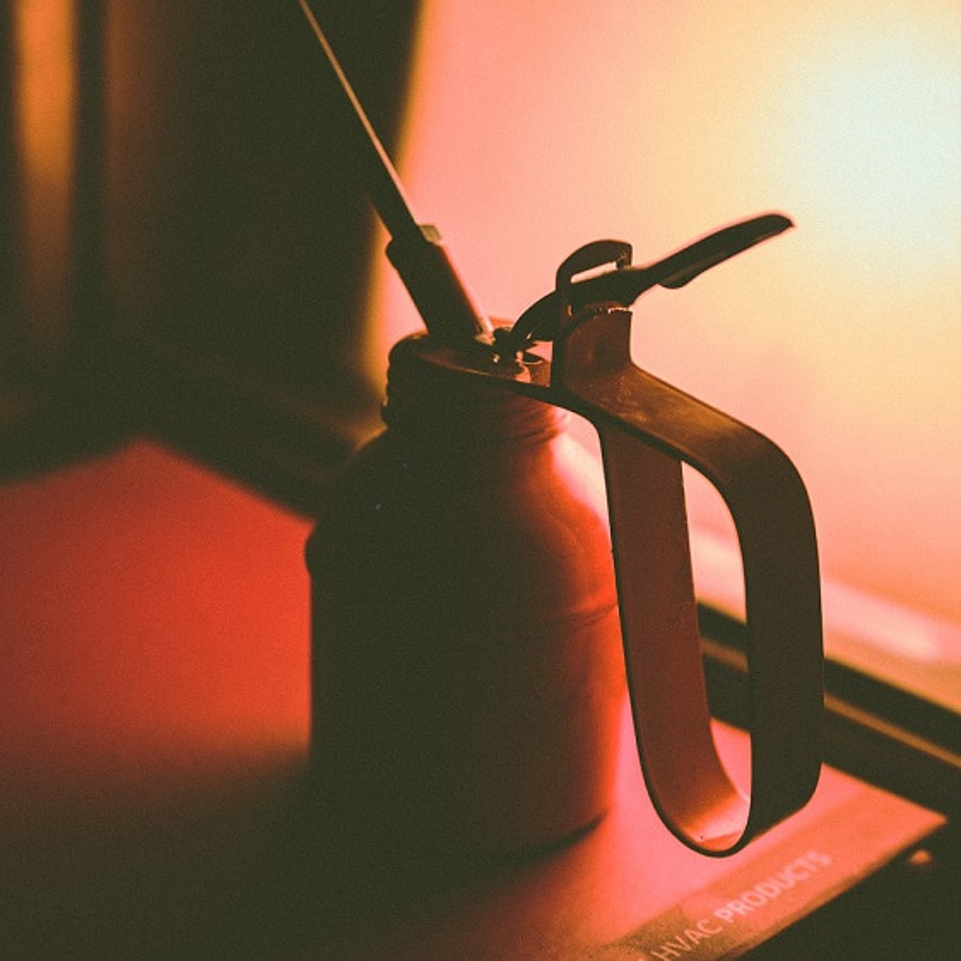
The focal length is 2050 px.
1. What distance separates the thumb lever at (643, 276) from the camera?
43.4 cm
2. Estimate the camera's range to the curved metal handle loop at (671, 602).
45.6 cm
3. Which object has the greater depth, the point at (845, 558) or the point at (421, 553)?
The point at (845, 558)
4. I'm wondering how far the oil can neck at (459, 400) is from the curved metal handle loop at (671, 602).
6.6 cm
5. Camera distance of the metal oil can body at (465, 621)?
46.5 cm
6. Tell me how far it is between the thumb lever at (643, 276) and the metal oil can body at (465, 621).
8.9 cm
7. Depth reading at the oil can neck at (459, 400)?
46.8 cm
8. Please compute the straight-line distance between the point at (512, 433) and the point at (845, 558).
14.7 cm
